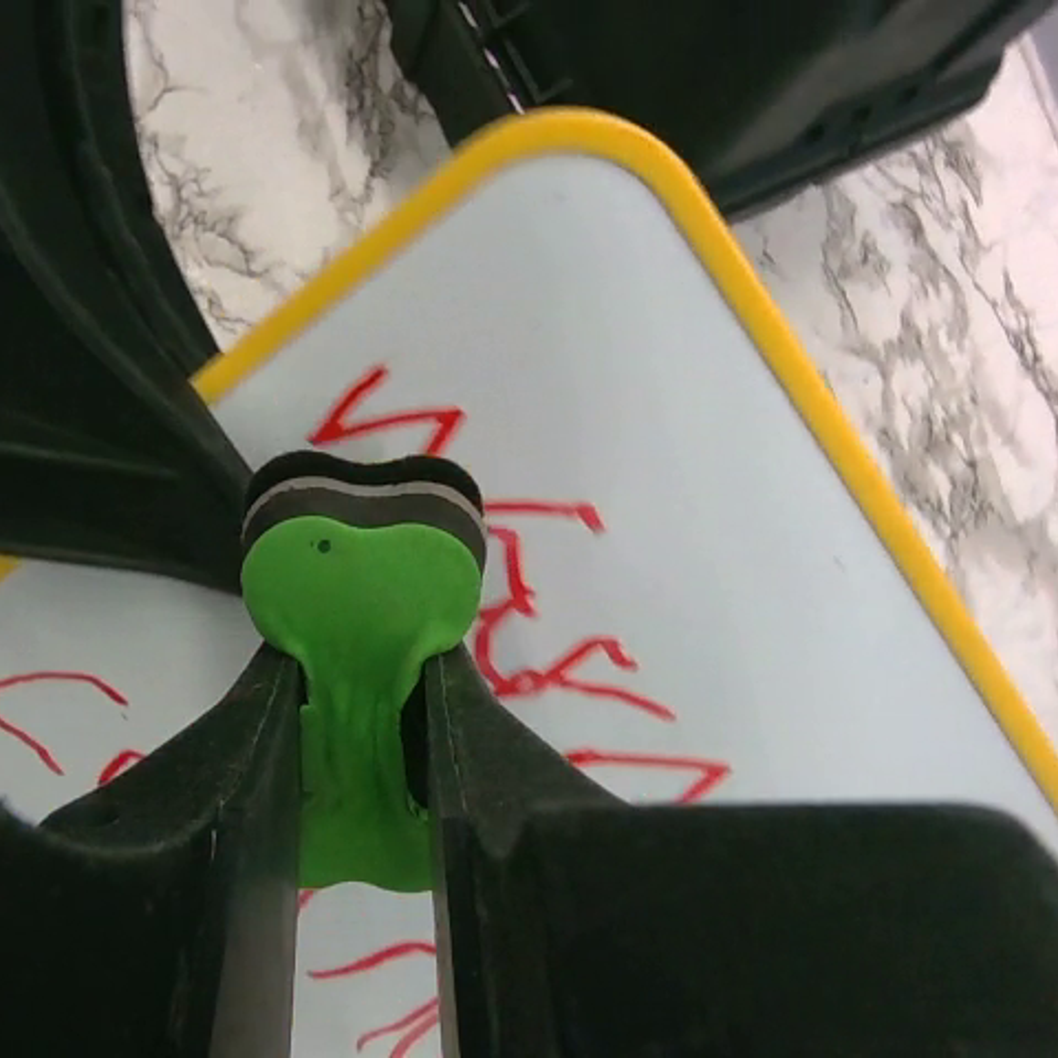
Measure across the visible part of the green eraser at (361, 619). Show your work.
Physical span ≈ 6.8 cm
Opposite edges: (351, 883), (367, 464)
Span in the image = √((367 - 351)² + (883 - 464)²) = 419 px
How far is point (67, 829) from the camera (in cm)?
7.1
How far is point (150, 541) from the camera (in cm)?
17.9
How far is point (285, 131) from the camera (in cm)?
39.9
